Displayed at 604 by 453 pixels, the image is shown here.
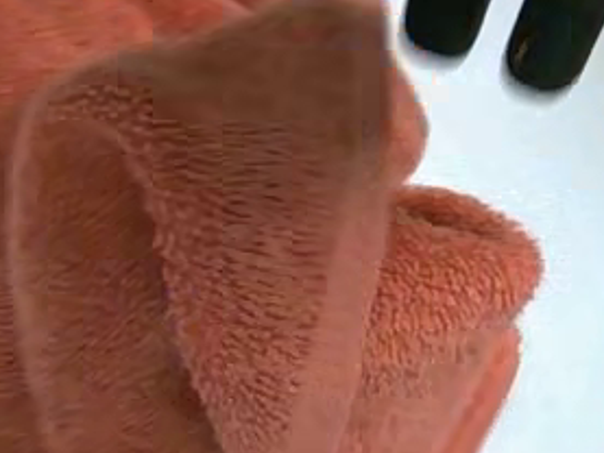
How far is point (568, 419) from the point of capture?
40.2 centimetres

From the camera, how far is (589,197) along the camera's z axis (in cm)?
55.2

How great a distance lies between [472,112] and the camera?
0.506 m

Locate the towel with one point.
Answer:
(223, 266)

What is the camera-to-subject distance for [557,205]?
1.685ft

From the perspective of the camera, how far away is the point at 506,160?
50.1cm
